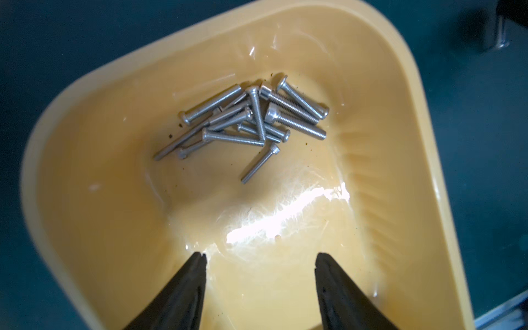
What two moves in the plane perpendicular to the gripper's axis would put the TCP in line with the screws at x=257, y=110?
0.3 cm left, 6.0 cm up.
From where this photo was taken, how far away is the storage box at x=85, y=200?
8.2 cm.
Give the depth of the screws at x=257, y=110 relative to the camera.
12.3 cm.
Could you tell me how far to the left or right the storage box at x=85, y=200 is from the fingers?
7.8 cm left.
